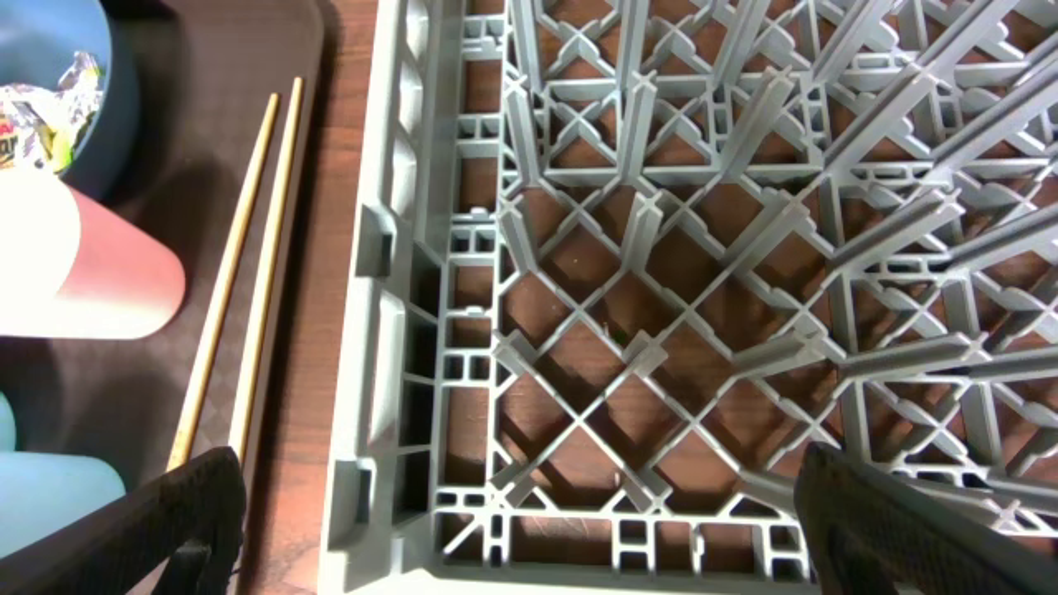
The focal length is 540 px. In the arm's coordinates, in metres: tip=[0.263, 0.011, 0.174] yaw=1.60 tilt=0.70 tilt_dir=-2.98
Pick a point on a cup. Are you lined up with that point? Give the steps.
Cup: at (90, 273)
Spot straight below the gripper: (563, 460)
Gap right in the image ≈ -0.208 m
Gap up in the image ≈ 0.079 m
Image right, in the arm's axes = (cos(yaw), sin(yaw)) = (cos(1.60), sin(1.60)) = (-0.029, 1.000)
Image up, in the arm's axes = (-sin(yaw), cos(yaw)) = (-1.000, -0.029)
Move = gap right × image right + gap up × image up = -0.208 × (-0.029, 1.000) + 0.079 × (-1.000, -0.029) = (-0.073, -0.210) m
Goal = tip + move = (0.263, 0.011) + (-0.073, -0.210) = (0.190, -0.199) m
Distance to move = √((-0.073)² + (-0.210)²) = 0.222 m
Lined up (within 0.02 m)? 0.222 ≥ 0.02, so no
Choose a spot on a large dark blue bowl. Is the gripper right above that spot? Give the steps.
Large dark blue bowl: at (50, 27)
Spot straight below the gripper: (563, 460)
Gap right in the image ≈ -0.323 m
Gap up in the image ≈ 0.260 m
Image right, in the arm's axes = (cos(yaw), sin(yaw)) = (cos(1.60), sin(1.60)) = (-0.029, 1.000)
Image up, in the arm's axes = (-sin(yaw), cos(yaw)) = (-1.000, -0.029)
Move = gap right × image right + gap up × image up = -0.323 × (-0.029, 1.000) + 0.260 × (-1.000, -0.029) = (-0.251, -0.331) m
Goal = tip + move = (0.263, 0.011) + (-0.251, -0.331) = (0.012, -0.320) m
Distance to move = √((-0.251)² + (-0.331)²) = 0.415 m
Lined up (within 0.02 m)? 0.415 ≥ 0.02, so no
